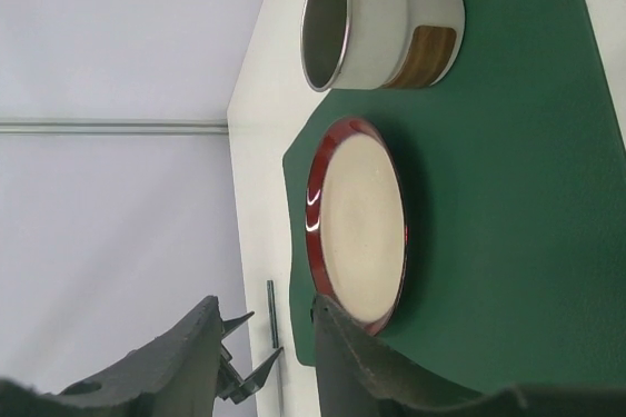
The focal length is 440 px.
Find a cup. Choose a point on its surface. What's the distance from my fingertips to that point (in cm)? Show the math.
Where the fingertips would meet: pixel (267, 301), depth ≈ 14.9 cm
Cup: pixel (375, 32), depth ≈ 24.6 cm
Forward = object depth - fingertip depth = 24.6 - 14.9 = 9.7 cm
Right of the fingertips ≈ 6.1 cm
Down from the fingertips ≈ -14.2 cm
Straight-line distance = sqrt(forward^2 + right^2 + down^2) = sqrt(9.7^2 + 6.1^2 + (-14.2)^2) = 18.2 cm
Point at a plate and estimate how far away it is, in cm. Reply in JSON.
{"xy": [355, 221], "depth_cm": 40.5}
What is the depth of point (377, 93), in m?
0.37
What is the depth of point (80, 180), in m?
0.99
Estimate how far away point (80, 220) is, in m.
0.98
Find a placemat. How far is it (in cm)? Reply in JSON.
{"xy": [508, 149], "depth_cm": 24.1}
